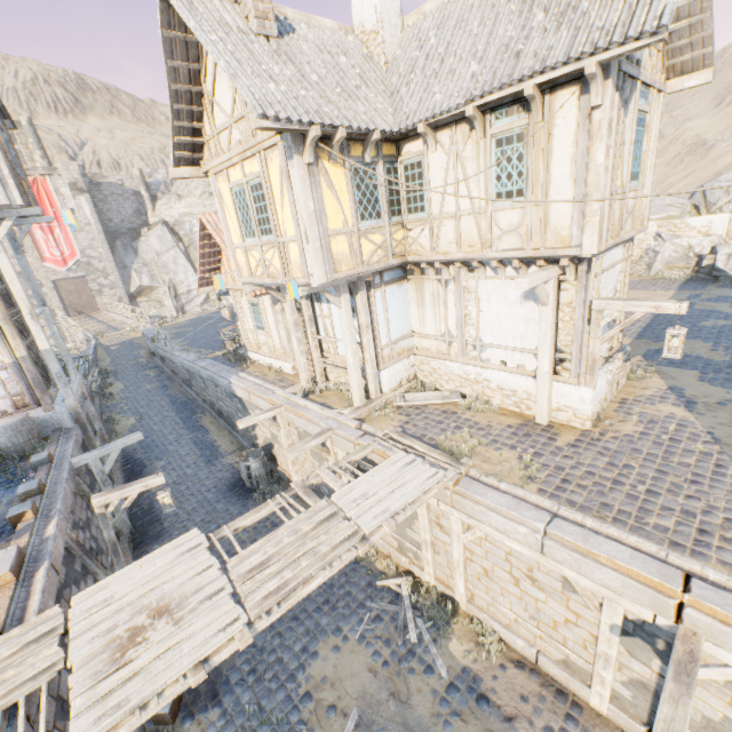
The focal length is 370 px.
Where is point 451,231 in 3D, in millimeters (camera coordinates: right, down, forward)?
(2050, -3233, 8805)

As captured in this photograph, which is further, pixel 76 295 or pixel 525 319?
pixel 76 295

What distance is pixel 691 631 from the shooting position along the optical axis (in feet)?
15.5

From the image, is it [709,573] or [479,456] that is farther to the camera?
[479,456]

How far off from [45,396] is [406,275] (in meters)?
12.4

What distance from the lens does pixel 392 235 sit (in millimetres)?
9523

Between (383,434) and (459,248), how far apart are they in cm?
489

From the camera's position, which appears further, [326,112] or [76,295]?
[76,295]

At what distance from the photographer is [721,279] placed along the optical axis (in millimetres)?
18047

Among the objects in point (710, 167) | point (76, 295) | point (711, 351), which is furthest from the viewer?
point (710, 167)

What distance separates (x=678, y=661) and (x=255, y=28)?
12.6 metres

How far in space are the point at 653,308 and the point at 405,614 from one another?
8.32m

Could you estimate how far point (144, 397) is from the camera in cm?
1948

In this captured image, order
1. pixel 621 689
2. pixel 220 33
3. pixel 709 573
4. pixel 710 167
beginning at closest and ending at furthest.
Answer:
pixel 709 573 → pixel 621 689 → pixel 220 33 → pixel 710 167

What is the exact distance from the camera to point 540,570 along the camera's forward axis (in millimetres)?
6383

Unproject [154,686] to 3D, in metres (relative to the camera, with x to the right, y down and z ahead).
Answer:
(-2.57, 3.90, 4.45)

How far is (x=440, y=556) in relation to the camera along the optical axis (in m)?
8.38

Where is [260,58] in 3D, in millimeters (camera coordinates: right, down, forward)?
(-2087, -6057, 7219)

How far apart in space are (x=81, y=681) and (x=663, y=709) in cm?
696

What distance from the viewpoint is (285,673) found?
25.0 ft

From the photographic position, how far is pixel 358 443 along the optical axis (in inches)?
363

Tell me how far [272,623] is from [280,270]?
8.47 meters

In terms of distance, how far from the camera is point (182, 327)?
26.3 metres
